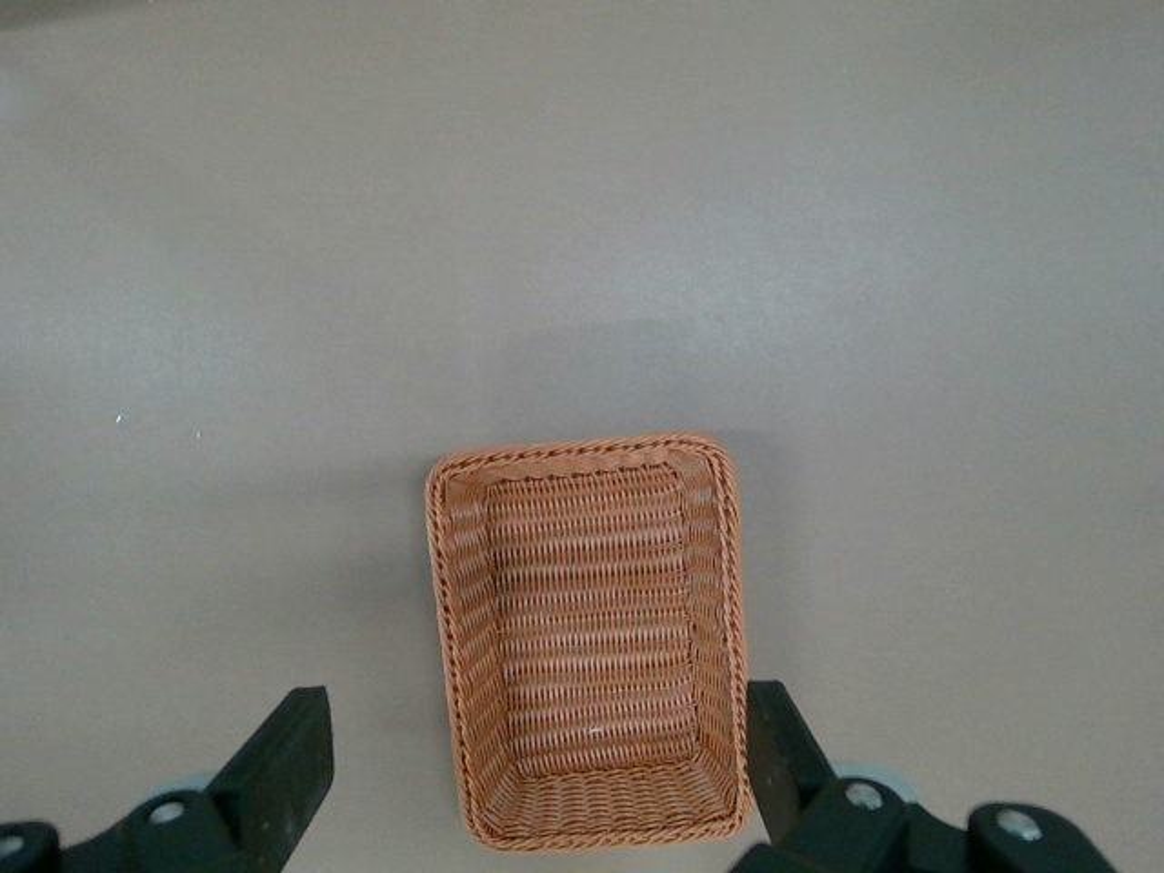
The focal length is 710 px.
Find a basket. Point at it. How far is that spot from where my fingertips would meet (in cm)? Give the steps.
Where the fingertips would meet: at (540, 695), depth ~ 16.4 cm
Basket: at (588, 555), depth ~ 61.2 cm
Forward = object depth - fingertip depth = 61.2 - 16.4 = 44.8 cm
Right of the fingertips ~ 1.2 cm
Down from the fingertips ~ 4.1 cm
Total distance = sqrt(forward**2 + right**2 + down**2) = sqrt(44.8**2 + 1.2**2 + 4.1**2) = 45.0 cm
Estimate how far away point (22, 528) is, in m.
0.64
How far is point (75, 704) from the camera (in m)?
0.66
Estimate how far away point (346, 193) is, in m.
0.59
